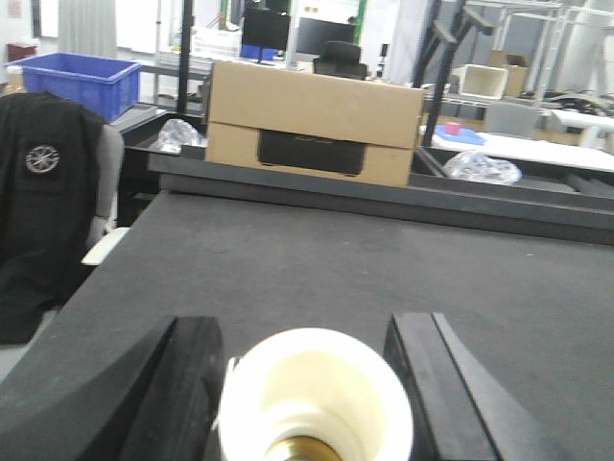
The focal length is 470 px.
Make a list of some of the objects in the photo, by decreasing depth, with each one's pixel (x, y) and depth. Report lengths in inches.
- clear plastic bag: [468, 165], 68.6 in
- blue plastic crate: [108, 87], 58.2 in
- clear plastic bag: [175, 133], 58.0 in
- gray chair: [109, 150], 45.5 in
- cardboard box: [265, 117], 39.5 in

